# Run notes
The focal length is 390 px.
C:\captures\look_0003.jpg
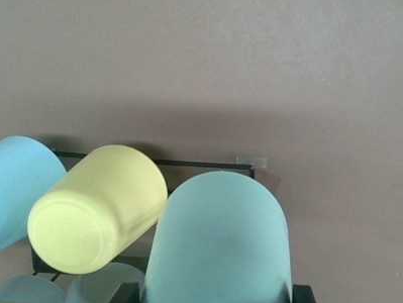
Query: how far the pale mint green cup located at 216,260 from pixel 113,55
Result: approx. 28.9 cm
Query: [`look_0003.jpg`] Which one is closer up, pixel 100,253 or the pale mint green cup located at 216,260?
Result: the pale mint green cup located at 216,260
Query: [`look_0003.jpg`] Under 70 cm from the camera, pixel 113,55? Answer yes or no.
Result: yes
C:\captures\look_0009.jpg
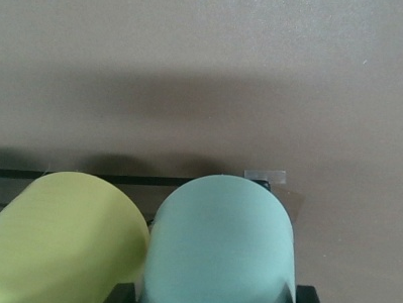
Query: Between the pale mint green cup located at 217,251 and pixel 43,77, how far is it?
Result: approx. 19.7 cm
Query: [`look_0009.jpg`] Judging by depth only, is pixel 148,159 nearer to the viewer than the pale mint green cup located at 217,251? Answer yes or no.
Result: no
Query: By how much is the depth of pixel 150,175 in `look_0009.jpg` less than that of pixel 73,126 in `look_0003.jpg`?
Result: 11.2 cm
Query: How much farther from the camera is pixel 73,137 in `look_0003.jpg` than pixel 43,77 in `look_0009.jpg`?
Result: 12.6 cm
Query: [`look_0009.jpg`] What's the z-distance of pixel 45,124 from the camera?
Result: approx. 28.9 cm
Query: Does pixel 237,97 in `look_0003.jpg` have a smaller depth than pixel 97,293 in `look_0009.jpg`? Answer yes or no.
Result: no
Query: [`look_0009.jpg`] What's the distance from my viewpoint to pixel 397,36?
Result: approx. 24.9 cm
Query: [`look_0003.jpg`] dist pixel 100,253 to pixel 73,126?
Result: approx. 19.4 cm
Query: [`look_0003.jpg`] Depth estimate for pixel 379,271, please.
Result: approx. 39.2 cm
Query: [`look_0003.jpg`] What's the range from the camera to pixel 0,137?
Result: approx. 41.6 cm
